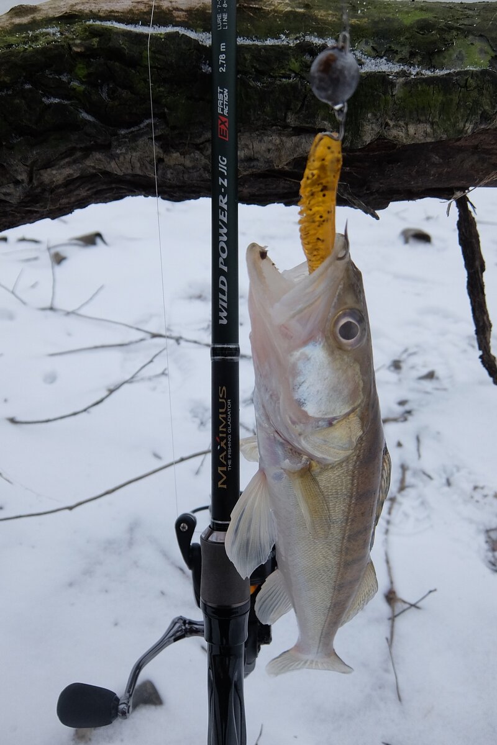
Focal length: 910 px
What depth would a depth sensor at the camera report for point (251, 508)? Measure in centimetres. Round it.
Answer: 49 centimeters
Along the viewing direction, how far away is point (291, 364)? Measure in centimetres. Round it.
Answer: 46 centimeters
For this photo, is point (229, 360) or the yellow soft plastic lure closer to the camera?
Answer: the yellow soft plastic lure
Let me know whether point (355, 541) is farther from the camera than 70 centimeters. Yes or no?
Answer: no
Q: distance between the yellow soft plastic lure at (320, 200) and point (229, 360)? Measure in centimetres. Round it.
Answer: 13 centimeters
What is the Euclidean distance between point (251, 508) and point (355, 541)? Measure in centimetres. Round it.
Answer: 6 centimeters
